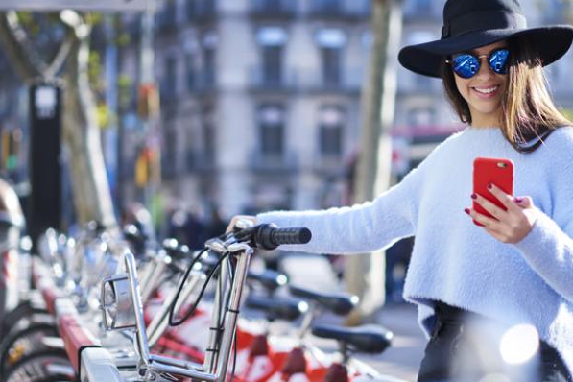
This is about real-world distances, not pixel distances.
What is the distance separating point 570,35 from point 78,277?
4.52 m

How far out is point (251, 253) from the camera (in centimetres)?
315

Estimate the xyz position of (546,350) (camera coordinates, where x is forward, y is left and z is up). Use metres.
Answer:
(2.79, -0.62, -0.38)

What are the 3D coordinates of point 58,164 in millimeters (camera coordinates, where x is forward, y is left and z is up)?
(13592, 2681, 310)

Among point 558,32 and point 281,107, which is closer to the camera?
point 558,32

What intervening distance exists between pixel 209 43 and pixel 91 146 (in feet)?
106

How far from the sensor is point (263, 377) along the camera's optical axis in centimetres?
519

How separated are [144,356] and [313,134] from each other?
48142 mm

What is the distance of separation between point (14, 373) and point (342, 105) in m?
46.3

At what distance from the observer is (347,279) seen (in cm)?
1377

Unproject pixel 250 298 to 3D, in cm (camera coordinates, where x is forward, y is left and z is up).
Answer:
(651, 20, -61)

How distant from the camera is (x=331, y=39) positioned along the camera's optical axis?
51849 millimetres

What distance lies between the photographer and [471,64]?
118 inches

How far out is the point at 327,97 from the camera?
51243 mm

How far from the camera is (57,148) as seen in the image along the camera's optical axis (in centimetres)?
1357

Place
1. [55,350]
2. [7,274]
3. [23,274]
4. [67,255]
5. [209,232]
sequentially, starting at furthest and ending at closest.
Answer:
[209,232] > [23,274] > [7,274] > [67,255] > [55,350]

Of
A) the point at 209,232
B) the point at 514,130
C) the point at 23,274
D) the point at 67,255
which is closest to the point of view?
the point at 514,130

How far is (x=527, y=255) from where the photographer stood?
2.55 m

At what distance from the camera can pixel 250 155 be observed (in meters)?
50.8

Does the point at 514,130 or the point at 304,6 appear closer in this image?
the point at 514,130

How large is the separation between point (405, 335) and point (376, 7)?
3.85m

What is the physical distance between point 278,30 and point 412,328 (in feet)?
125

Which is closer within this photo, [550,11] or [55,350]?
[55,350]
